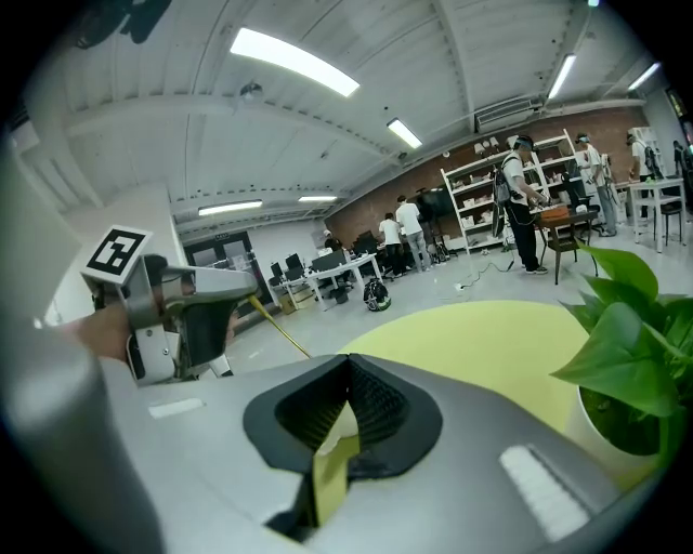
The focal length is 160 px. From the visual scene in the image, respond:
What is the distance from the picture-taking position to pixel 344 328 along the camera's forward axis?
81.51 inches

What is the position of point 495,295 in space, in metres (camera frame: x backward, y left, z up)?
(-1.370, -1.542, -0.226)

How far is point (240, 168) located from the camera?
2062 millimetres

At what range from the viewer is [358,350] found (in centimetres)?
36.9

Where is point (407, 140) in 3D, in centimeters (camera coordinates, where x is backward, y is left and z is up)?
(-223.8, -100.8, 230.5)

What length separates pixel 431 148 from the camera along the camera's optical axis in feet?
10.142

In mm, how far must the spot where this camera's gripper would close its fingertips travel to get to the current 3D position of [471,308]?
391

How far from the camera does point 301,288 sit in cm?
393.4

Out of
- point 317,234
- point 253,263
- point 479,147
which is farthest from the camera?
point 317,234

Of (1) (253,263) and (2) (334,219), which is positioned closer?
(1) (253,263)

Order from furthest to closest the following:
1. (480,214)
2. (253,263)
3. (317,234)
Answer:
(317,234) > (253,263) > (480,214)

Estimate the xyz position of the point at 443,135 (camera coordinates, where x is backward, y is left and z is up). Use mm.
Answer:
(-2638, -2081, 3057)

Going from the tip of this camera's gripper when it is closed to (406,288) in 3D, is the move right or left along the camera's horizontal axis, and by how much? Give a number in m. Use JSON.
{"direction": "right", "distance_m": 0.976}

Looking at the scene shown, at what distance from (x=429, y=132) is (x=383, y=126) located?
1084 mm

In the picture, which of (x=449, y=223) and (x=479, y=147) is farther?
(x=449, y=223)

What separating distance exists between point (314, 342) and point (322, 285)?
265.6 cm

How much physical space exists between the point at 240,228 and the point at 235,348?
3.102 meters

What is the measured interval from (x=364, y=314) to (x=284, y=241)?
382.4 centimetres

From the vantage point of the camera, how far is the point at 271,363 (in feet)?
5.835

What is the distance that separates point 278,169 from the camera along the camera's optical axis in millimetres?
2574

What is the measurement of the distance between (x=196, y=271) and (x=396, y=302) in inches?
91.96

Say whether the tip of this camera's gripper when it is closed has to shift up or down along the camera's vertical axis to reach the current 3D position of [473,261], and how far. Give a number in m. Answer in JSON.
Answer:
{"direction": "up", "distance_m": 0.295}

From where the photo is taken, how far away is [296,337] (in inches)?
91.34

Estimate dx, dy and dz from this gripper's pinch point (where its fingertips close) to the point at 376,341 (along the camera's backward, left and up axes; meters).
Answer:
(-0.282, -0.076, -0.115)

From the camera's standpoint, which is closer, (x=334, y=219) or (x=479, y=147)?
(x=479, y=147)

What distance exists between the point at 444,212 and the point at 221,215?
17.056 ft

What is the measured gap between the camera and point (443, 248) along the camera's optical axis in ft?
10.827
